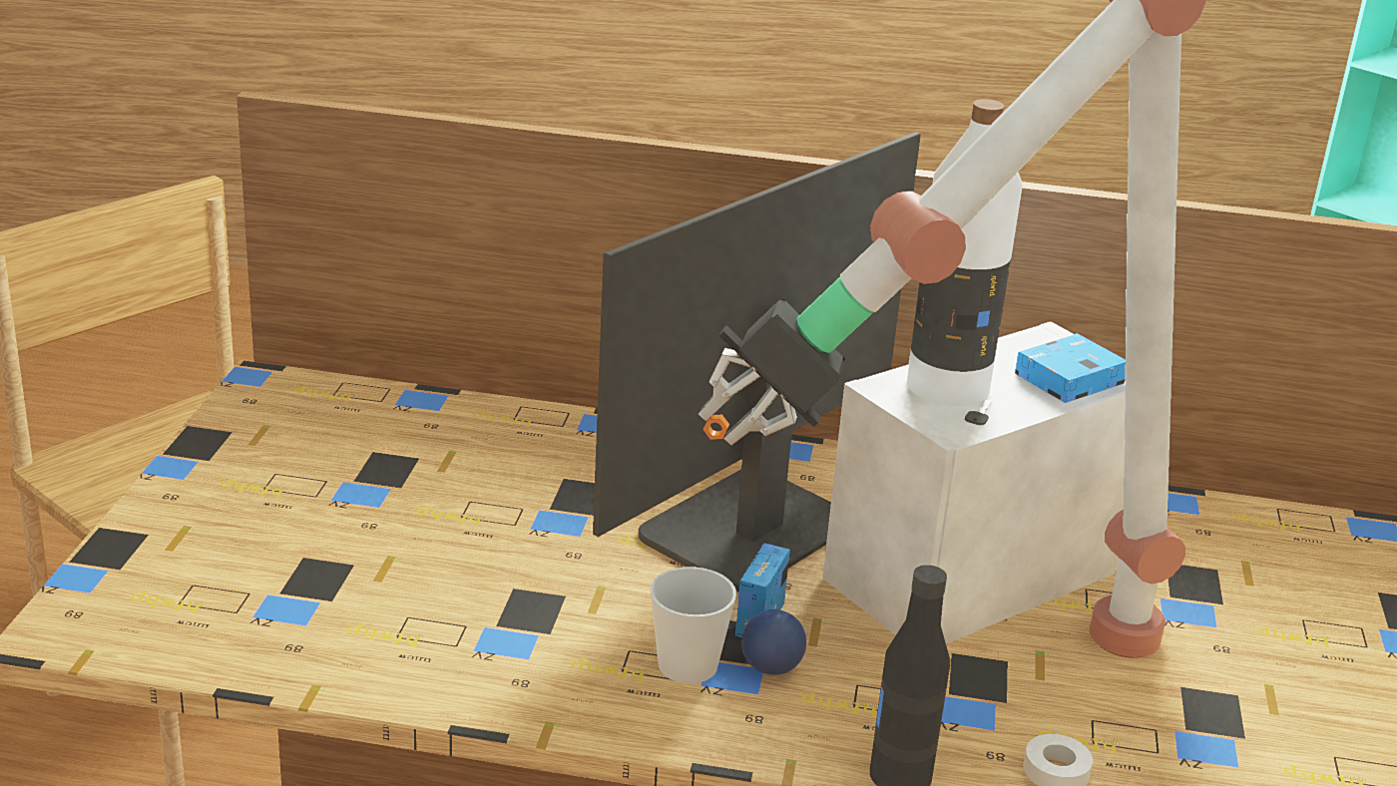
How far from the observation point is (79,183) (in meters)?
4.51

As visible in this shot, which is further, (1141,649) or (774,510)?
(774,510)

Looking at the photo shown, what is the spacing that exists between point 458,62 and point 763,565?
2.77 m

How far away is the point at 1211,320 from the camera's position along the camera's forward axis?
2184mm

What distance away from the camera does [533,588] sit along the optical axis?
76.40 inches

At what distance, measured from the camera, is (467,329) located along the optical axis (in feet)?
7.75

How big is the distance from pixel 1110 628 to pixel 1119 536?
0.10m

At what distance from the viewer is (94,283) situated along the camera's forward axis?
9.306 feet

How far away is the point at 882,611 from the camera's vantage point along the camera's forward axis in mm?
1913

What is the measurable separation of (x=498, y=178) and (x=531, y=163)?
0.05m

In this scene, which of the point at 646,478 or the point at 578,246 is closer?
the point at 646,478

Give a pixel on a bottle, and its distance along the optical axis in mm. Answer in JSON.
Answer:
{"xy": [967, 294], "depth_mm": 1785}

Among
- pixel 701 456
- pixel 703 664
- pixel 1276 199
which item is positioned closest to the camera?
pixel 703 664

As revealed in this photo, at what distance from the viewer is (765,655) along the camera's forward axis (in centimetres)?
179.4

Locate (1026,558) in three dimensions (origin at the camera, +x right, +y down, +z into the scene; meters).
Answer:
(0.352, 0.177, 1.916)

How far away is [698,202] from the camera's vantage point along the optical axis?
7.296 ft

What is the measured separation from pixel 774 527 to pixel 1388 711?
681 mm

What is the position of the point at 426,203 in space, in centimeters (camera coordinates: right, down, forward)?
(-34.8, -24.2, 228.6)
